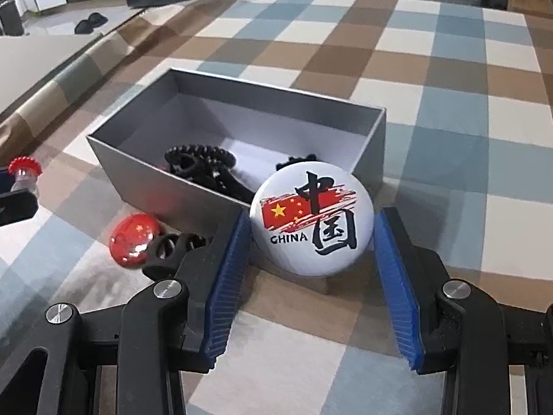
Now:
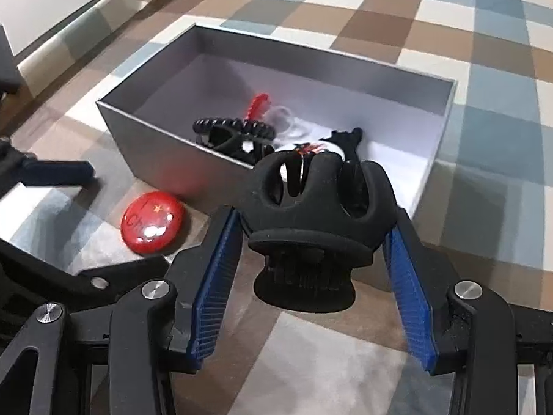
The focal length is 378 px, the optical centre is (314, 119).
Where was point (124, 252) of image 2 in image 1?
[114, 266]
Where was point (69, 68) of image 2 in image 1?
[65, 110]
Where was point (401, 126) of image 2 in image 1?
[343, 149]
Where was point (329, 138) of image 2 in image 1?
[286, 163]
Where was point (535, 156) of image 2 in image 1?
[480, 167]
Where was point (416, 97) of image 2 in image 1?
[352, 122]
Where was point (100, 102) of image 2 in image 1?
[90, 137]
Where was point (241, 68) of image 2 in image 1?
[213, 106]
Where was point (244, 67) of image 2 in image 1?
[215, 104]
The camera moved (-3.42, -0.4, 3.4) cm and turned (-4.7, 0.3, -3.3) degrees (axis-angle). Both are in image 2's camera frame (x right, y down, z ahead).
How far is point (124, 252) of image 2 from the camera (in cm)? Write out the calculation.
In image 1: (114, 266)
Lens distortion: too large to triangulate
Depth by eye: about 19.2 cm
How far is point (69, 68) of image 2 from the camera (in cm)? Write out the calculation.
In image 1: (65, 110)
Lens distortion: too large to triangulate
Depth by eye: about 34.4 cm
